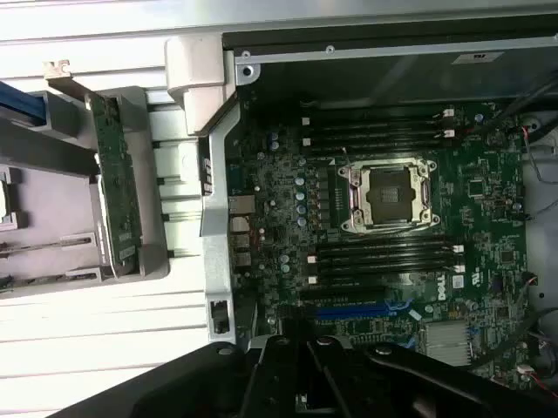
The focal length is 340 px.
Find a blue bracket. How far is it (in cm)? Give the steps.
Position in the image: (28, 106)
Opposite edges: (16, 118), (26, 93)
Span in the image = sqrt((26 - 16)^2 + (118 - 93)^2) = 27 px
True span: about 2.4 cm
Distance from the camera = focal length * true span / span in the image = 340 * 2.4 / 27 = 30.2 cm
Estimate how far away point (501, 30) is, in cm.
20.7
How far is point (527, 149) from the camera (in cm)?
36.0
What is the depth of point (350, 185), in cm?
35.3
